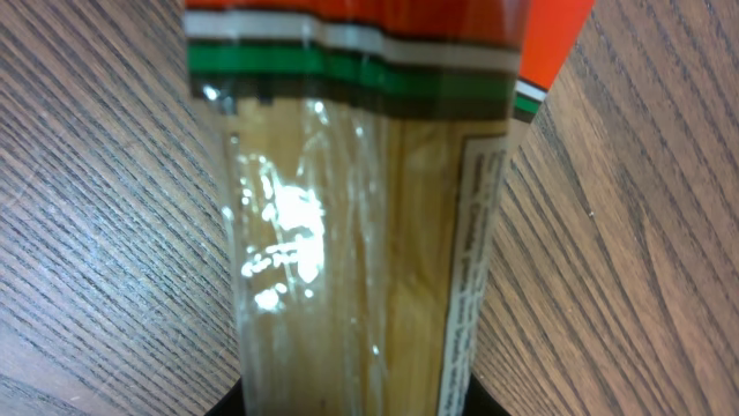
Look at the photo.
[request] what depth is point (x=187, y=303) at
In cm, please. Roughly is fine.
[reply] Its depth is about 11cm.
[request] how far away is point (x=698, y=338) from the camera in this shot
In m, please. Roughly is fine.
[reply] It's roughly 0.13m from the lens.
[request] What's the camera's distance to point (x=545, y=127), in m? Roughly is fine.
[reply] The camera is 0.10m from point (x=545, y=127).
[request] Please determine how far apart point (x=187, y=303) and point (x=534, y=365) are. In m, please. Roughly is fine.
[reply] Approximately 0.11m.
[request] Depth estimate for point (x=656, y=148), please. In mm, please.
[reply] 110mm, roughly.
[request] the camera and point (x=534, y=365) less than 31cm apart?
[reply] Yes
